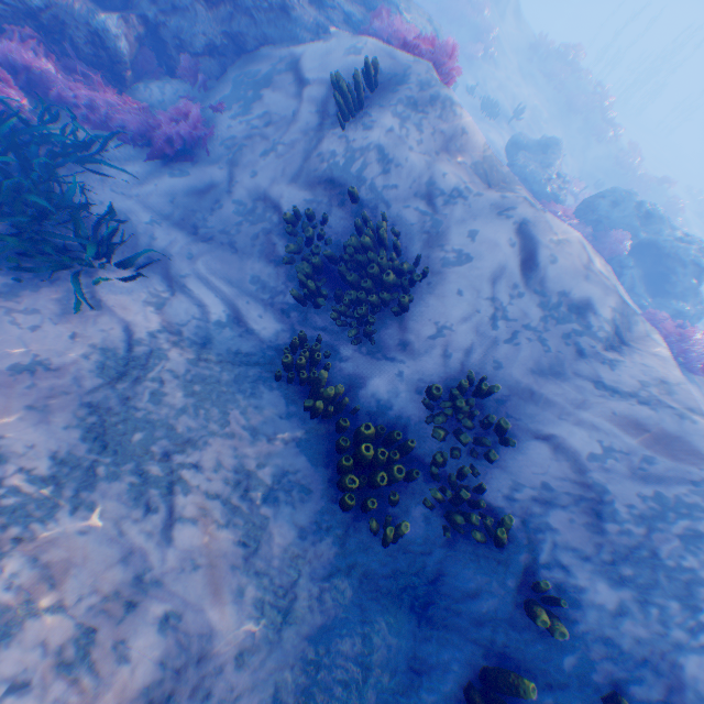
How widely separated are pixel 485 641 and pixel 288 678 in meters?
2.21

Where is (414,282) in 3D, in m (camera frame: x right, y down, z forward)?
(1.03, -1.16, 5.83)

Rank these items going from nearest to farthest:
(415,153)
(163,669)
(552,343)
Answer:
(163,669)
(552,343)
(415,153)

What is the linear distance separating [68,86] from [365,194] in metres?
5.99

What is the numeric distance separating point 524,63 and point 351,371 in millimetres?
26688

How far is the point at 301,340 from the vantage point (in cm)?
567

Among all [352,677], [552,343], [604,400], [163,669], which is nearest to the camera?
[163,669]

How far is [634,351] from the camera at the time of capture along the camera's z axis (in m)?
5.61

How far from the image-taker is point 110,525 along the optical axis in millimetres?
3564

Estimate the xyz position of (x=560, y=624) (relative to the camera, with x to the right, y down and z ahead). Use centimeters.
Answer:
(216, 283, 365)

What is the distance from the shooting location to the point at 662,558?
12.7 feet

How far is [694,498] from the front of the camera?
13.4 feet

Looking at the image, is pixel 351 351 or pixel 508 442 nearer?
pixel 508 442

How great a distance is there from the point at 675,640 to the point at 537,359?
11.2ft

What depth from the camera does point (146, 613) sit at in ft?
10.5

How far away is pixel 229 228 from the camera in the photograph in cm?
675

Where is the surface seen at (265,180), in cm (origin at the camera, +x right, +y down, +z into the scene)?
(-167, -331, 682)

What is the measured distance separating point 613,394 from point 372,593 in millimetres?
4236

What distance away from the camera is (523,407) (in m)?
5.14

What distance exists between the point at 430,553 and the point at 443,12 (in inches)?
1054

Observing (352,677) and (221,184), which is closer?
(352,677)

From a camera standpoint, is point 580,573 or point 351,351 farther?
point 351,351

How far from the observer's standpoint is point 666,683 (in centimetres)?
357
